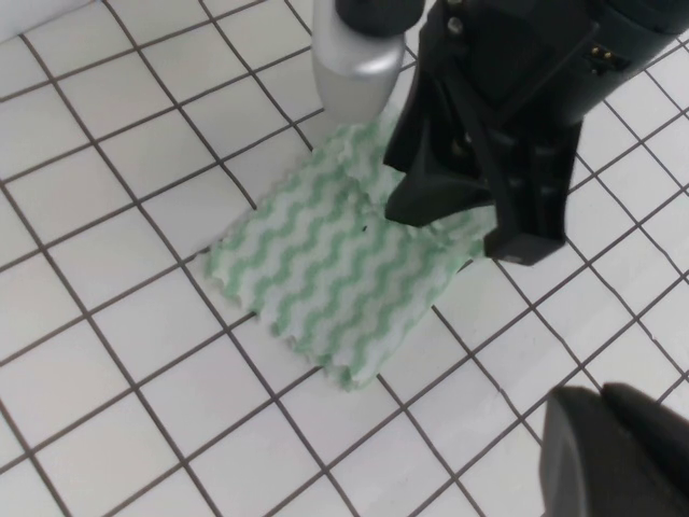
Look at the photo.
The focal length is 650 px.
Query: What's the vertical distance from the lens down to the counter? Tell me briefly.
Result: The camera is 30.1 centimetres above the counter.
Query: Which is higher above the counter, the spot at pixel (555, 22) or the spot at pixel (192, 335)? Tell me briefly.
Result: The one that's higher is the spot at pixel (555, 22).
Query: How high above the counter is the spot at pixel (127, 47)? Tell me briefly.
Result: The spot at pixel (127, 47) is 0.0 centimetres above the counter.
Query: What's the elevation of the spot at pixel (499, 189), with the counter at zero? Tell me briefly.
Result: Measured up from the counter, the spot at pixel (499, 189) is at 12.8 centimetres.
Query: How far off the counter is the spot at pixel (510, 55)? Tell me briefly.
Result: The spot at pixel (510, 55) is 15.3 centimetres above the counter.
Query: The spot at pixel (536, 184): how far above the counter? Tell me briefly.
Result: Relative to the counter, the height of the spot at pixel (536, 184) is 12.8 centimetres.
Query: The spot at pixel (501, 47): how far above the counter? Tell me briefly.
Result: Relative to the counter, the height of the spot at pixel (501, 47) is 15.4 centimetres.
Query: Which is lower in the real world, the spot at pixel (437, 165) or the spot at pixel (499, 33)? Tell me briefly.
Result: The one that's lower is the spot at pixel (437, 165).
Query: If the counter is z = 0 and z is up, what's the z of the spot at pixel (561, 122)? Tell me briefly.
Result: Measured up from the counter, the spot at pixel (561, 122) is at 13.1 centimetres.
